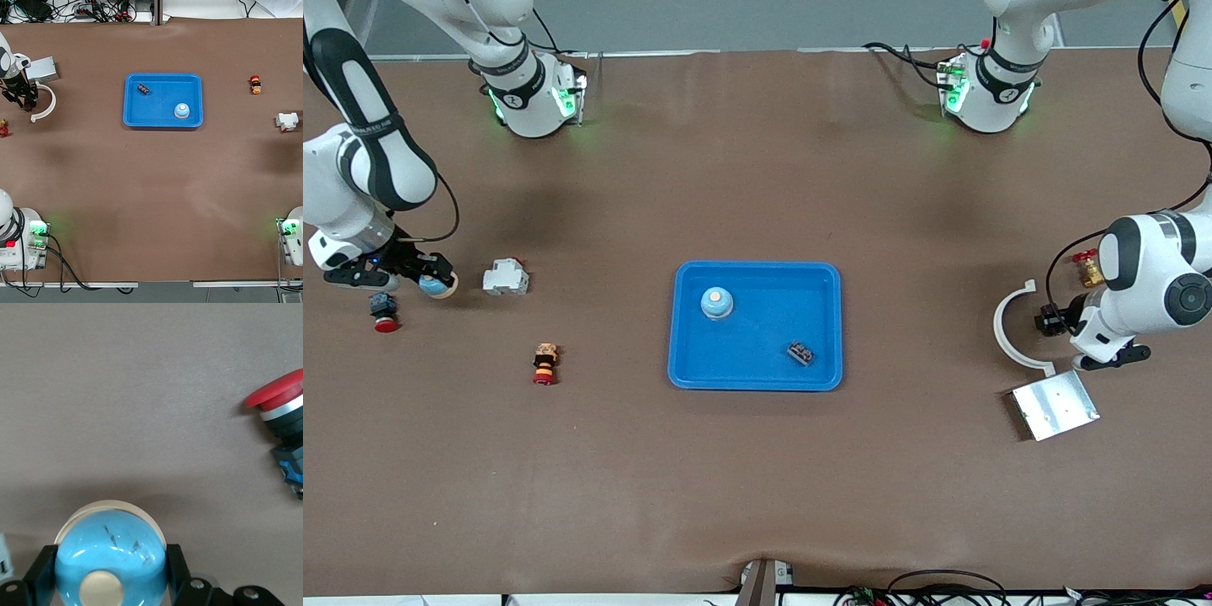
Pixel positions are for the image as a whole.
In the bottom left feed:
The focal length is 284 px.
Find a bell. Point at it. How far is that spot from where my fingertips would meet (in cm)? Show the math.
Where the fingertips would meet: pixel (111, 557), depth ≈ 16.4 cm
Bell: pixel (109, 574), depth ≈ 12.4 cm
Ahead = object depth − fingertip depth = 12.4 − 16.4 = -4.0 cm
Right of the fingertips ≈ 0.2 cm
Down from the fingertips ≈ -0.7 cm
Straight-line distance = √(ahead² + right² + down²) = √((-4.0)² + 0.2² + (-0.7)²) = 4.1 cm
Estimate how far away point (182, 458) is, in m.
0.192
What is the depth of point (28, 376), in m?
0.198
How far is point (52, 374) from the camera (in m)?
0.197
